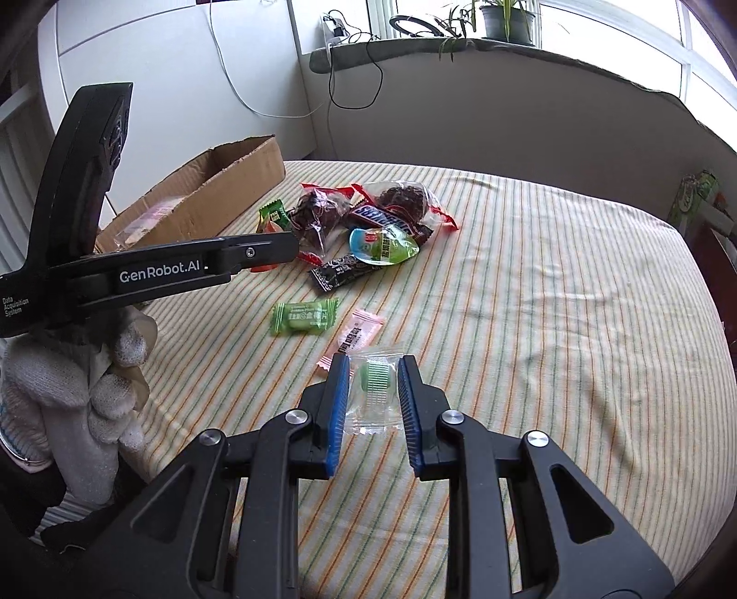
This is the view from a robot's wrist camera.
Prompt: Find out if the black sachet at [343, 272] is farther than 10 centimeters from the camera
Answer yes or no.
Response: yes

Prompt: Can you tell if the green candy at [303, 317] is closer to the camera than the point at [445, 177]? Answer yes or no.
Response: yes

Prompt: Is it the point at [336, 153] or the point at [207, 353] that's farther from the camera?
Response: Looks like the point at [336, 153].

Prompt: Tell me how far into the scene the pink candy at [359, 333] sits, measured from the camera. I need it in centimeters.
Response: About 17.2 centimeters from the camera.

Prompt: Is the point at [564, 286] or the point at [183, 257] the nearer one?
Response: It's the point at [183, 257].

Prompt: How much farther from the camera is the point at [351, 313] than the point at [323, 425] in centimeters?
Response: The point at [351, 313] sits 11.4 centimeters further back.

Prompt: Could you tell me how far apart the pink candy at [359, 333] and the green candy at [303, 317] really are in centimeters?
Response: They're about 4.1 centimeters apart.

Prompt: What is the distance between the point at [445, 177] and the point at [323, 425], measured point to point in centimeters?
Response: About 30.8 centimeters apart.

